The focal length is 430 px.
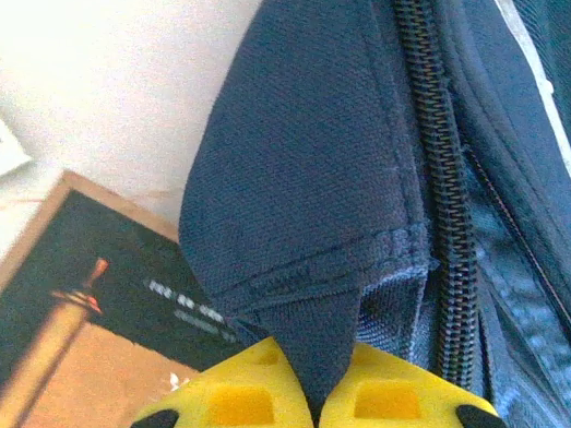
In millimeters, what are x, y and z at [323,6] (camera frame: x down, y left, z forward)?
(-41, -8, 83)

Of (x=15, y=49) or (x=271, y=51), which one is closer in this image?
(x=271, y=51)

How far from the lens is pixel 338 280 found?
7.3 centimetres

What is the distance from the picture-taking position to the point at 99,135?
0.177 m

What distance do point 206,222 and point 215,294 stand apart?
0.016 m

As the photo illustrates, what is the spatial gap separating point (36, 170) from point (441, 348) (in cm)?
15.6

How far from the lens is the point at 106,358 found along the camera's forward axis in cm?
16.7

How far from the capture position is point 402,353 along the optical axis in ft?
0.292

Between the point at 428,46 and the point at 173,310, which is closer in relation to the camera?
the point at 428,46

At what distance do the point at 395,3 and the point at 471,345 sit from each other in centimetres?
7.4

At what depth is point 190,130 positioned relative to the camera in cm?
19.0

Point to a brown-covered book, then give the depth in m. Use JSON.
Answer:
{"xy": [59, 301], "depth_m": 0.164}

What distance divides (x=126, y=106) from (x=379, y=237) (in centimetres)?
14.6

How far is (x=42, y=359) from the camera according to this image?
0.526ft

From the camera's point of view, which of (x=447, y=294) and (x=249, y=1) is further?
(x=249, y=1)

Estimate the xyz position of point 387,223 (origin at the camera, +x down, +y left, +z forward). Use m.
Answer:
(0.002, -0.017, 0.072)

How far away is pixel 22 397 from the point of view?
15.7cm

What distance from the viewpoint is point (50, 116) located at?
17.1 cm
